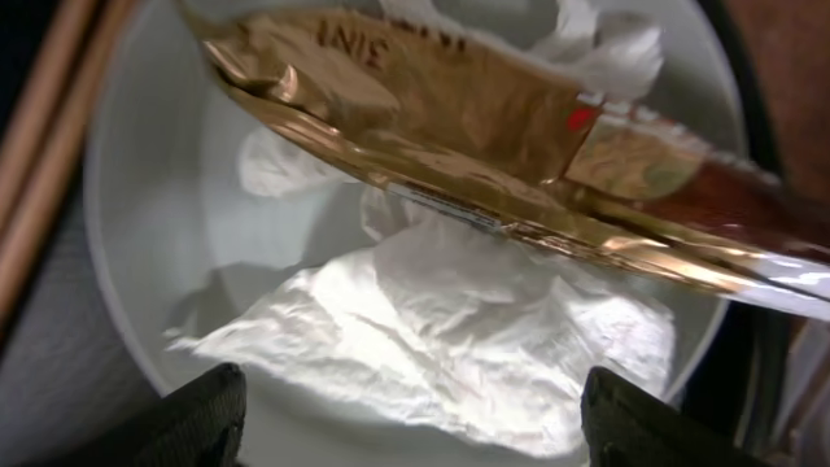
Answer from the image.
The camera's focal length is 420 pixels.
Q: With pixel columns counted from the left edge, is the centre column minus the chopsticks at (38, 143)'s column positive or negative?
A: Positive
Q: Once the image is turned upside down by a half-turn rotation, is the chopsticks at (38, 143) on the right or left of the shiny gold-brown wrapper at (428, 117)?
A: Right
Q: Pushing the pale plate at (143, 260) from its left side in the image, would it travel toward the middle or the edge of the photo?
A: The middle
